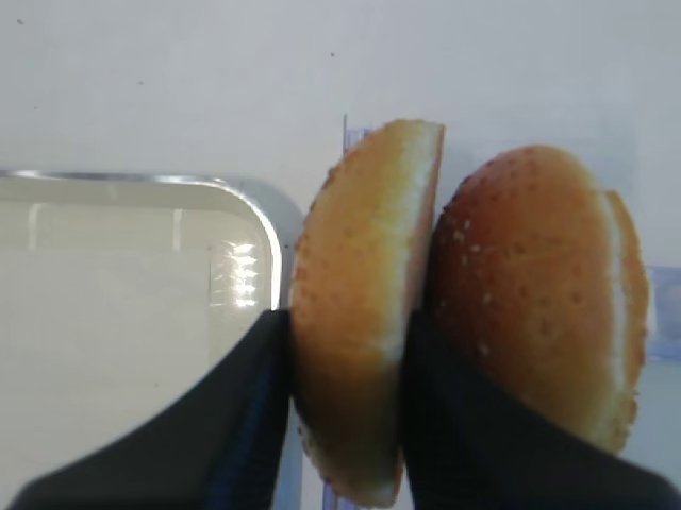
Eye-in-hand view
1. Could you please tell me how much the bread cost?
Can't tell from the photo
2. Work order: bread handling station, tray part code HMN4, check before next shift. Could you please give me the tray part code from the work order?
HMN4
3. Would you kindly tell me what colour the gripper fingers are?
Black
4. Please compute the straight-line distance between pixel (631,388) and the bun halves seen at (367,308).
0.053 meters
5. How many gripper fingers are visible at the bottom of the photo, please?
Two
